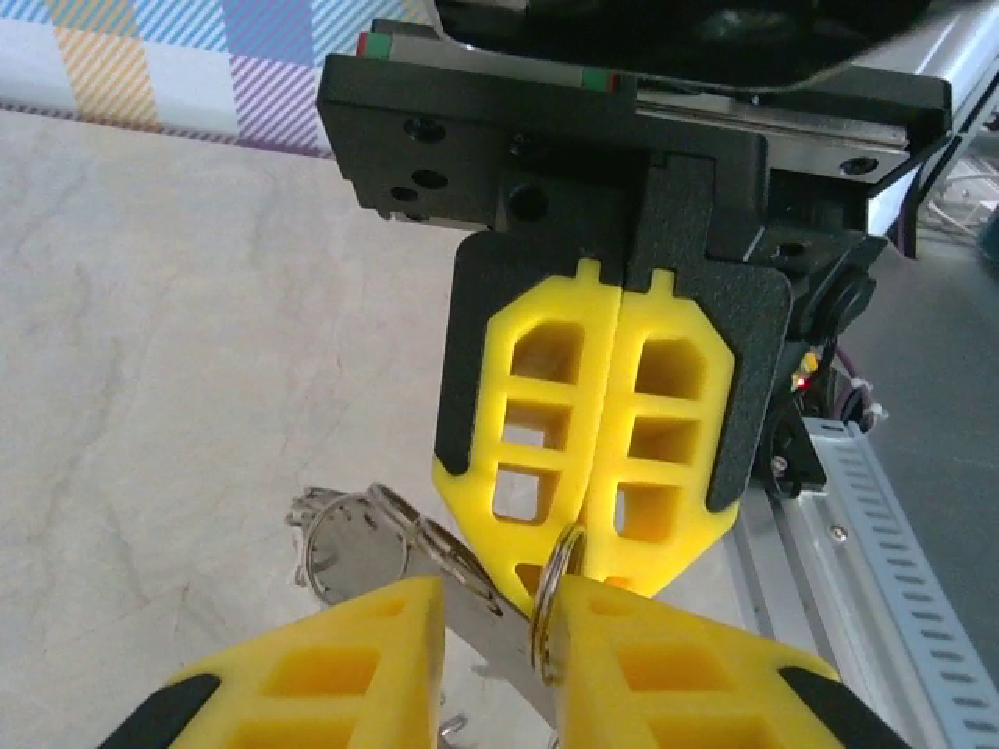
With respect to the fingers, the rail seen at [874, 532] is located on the right.
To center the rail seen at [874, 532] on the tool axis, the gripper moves 23.7 centimeters to the right and 17.9 centimeters down.
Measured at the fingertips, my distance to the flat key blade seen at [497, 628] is 1.4 centimeters.
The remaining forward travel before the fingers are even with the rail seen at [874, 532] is 22.6 centimeters.
